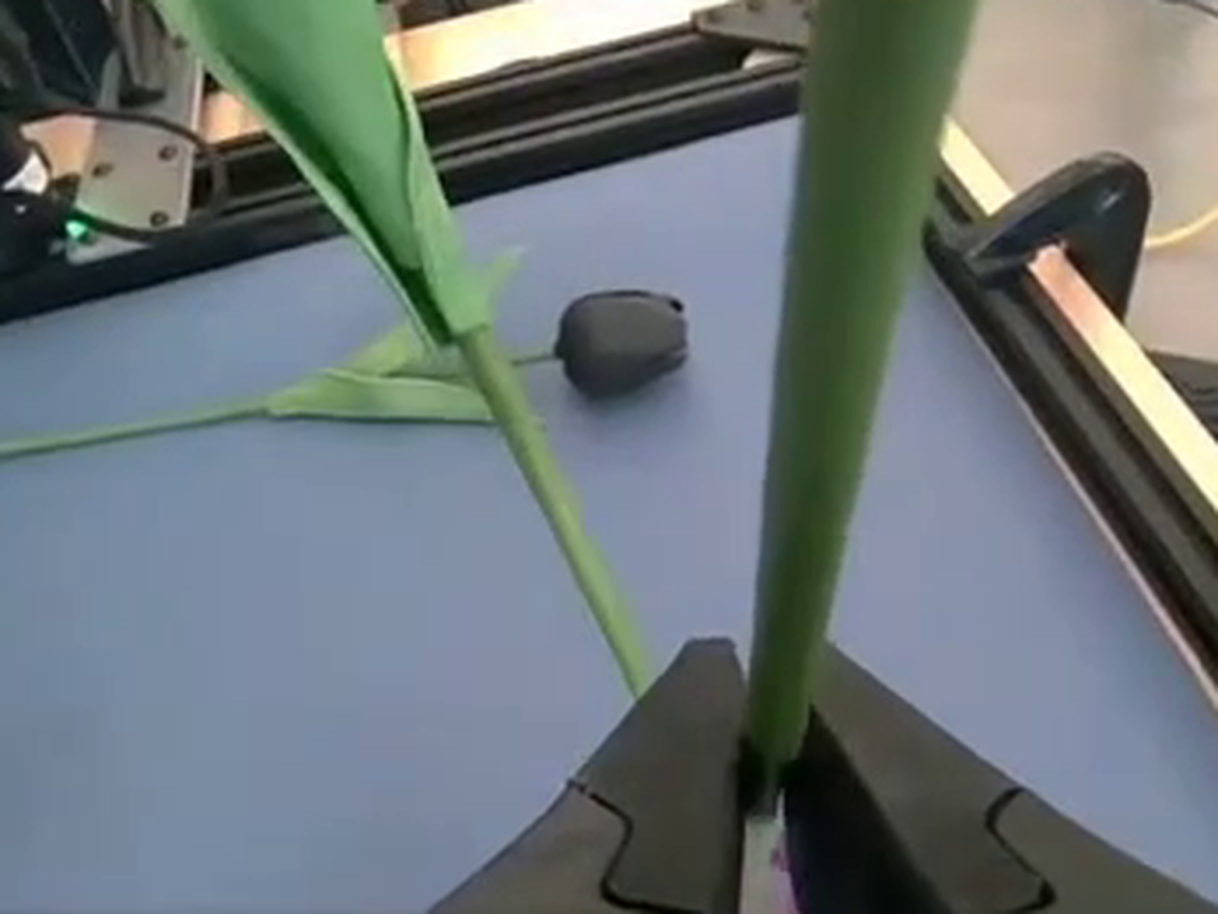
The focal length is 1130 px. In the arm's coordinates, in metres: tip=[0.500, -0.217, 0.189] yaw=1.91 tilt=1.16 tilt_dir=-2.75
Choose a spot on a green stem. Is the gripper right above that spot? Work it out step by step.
Green stem: at (887, 173)
Going straight down, the gripper lands: below the image
Error right in the image ≈ 0.008 m
Error up in the image ≈ -0.016 m, after correcting for the viewing angle (in raw pixels, the point is above the landing spot)
Image right, in the arm's axes = (cos(yaw), sin(yaw)) = (cos(1.91), sin(1.91)) = (-0.333, 0.943)
Image up, in the arm's axes = (-sin(yaw), cos(yaw)) = (-0.943, -0.333)
Move = error right * image right + error up * image up = 0.008 * (-0.333, 0.943) + (-0.016) * (-0.943, -0.333) = (0.012, 0.013) m
Goal = tip + move = (0.500, -0.217) + (0.012, 0.013) = (0.512, -0.204) m
Length of the move = sqrt(0.012^2 + 0.013^2) = 0.018 m
Lined up (within 0.02 m)? 0.018 < 0.02, so yes
